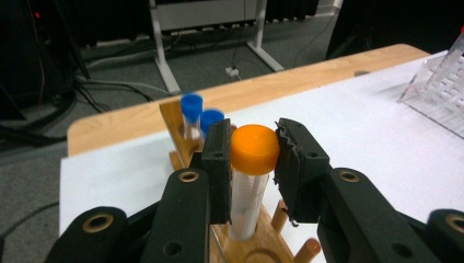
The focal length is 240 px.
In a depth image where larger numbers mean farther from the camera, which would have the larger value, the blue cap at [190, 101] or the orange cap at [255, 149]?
the blue cap
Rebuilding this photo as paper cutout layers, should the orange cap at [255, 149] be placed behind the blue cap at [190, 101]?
no
